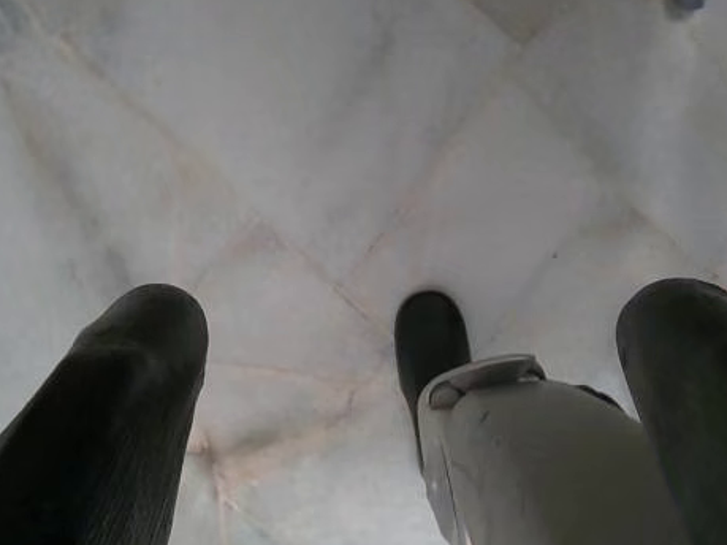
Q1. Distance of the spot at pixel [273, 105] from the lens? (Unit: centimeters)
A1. Maybe 59.9 cm.

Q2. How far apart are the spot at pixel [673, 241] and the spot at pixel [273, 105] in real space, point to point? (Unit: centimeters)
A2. That's roughly 38.9 cm.

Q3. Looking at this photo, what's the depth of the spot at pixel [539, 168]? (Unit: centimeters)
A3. That's 58.9 cm.

